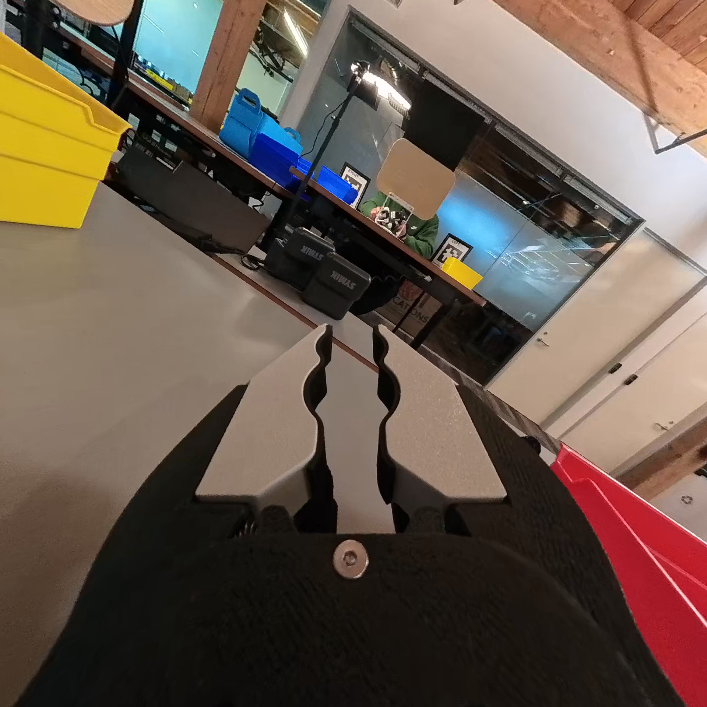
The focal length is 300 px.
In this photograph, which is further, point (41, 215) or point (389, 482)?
point (41, 215)

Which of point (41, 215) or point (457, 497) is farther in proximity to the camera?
point (41, 215)

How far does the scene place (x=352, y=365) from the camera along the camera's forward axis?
0.373m

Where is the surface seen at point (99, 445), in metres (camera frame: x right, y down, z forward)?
(-0.118, 0.043, 0.139)

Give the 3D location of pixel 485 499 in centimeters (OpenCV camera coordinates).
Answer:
(2.8, 3.1, 6.3)

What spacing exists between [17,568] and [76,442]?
51mm

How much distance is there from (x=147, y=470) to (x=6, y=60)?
0.369m

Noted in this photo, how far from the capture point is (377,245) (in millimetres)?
1617

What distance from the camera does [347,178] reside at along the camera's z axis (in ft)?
7.800

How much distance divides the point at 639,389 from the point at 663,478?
1509 millimetres

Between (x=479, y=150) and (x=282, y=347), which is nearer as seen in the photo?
(x=282, y=347)

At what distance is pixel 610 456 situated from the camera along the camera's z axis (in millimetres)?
3983

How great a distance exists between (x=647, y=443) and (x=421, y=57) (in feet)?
17.285

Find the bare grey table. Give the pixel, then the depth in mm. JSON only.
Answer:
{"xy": [115, 325], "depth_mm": 203}

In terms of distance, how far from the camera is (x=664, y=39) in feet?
8.406

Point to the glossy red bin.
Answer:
(650,555)

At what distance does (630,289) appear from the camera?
10.974ft

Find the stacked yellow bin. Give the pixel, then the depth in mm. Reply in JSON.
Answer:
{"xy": [49, 153], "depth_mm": 212}

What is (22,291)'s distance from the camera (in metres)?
0.182

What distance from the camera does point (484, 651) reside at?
0.041m
